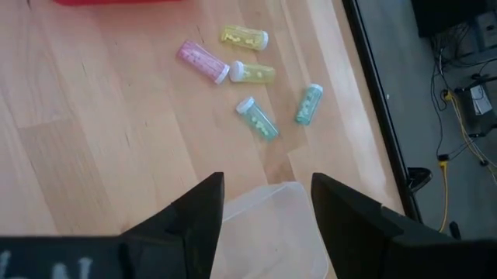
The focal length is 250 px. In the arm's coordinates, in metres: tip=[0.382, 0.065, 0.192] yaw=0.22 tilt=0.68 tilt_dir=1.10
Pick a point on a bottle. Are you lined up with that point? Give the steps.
Bottle: at (256, 118)
Where the gripper would land if it went straight down: (177, 178)
Gap right in the image ≈ 0.097 m
Gap up in the image ≈ 0.078 m
Image right, in the arm's axes = (cos(yaw), sin(yaw)) = (cos(0.22), sin(0.22)) = (0.976, 0.218)
Image up, in the arm's axes = (-sin(yaw), cos(yaw)) = (-0.218, 0.976)
Move = gap right × image right + gap up × image up = 0.097 × (0.976, 0.218) + 0.078 × (-0.218, 0.976) = (0.078, 0.097) m
Goal = tip + move = (0.382, 0.065) + (0.078, 0.097) = (0.460, 0.162) m
Distance to move = √(0.078² + 0.097²) = 0.124 m
Lined up (within 0.02 m)? 0.124 ≥ 0.02, so no
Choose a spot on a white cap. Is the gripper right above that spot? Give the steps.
White cap: at (245, 104)
Where the gripper would land if it went straight down: (177, 178)
Gap right in the image ≈ 0.078 m
Gap up in the image ≈ 0.094 m
Image right, in the arm's axes = (cos(yaw), sin(yaw)) = (cos(0.22), sin(0.22)) = (0.976, 0.218)
Image up, in the arm's axes = (-sin(yaw), cos(yaw)) = (-0.218, 0.976)
Move = gap right × image right + gap up × image up = 0.078 × (0.976, 0.218) + 0.094 × (-0.218, 0.976) = (0.056, 0.109) m
Goal = tip + move = (0.382, 0.065) + (0.056, 0.109) = (0.438, 0.174) m
Distance to move = √(0.056² + 0.109²) = 0.123 m
Lined up (within 0.02 m)? 0.123 ≥ 0.02, so no
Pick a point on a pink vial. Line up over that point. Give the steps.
Pink vial: at (192, 53)
Where the gripper would land if it went straight down: (177, 178)
Gap right in the image ≈ 0.007 m
Gap up in the image ≈ 0.147 m
Image right, in the arm's axes = (cos(yaw), sin(yaw)) = (cos(0.22), sin(0.22)) = (0.976, 0.218)
Image up, in the arm's axes = (-sin(yaw), cos(yaw)) = (-0.218, 0.976)
Move = gap right × image right + gap up × image up = 0.007 × (0.976, 0.218) + 0.147 × (-0.218, 0.976) = (-0.025, 0.145) m
Goal = tip + move = (0.382, 0.065) + (-0.025, 0.145) = (0.357, 0.210) m
Distance to move = √((-0.025)² + 0.145²) = 0.147 m
Lined up before the move (within 0.02 m)? 0.147 ≥ 0.02, so no
